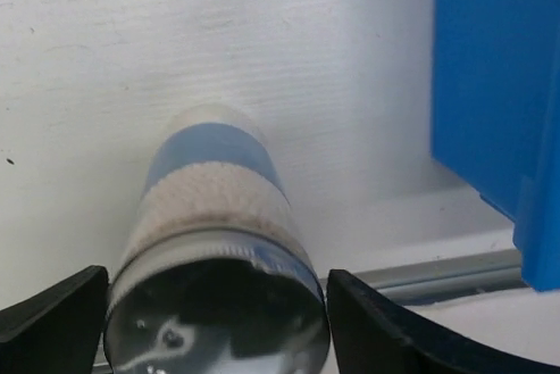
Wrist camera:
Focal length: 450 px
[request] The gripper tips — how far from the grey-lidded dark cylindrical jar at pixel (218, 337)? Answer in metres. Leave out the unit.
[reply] 0.05
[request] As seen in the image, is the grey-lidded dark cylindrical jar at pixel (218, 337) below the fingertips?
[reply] yes
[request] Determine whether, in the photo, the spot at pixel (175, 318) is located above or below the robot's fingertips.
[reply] below
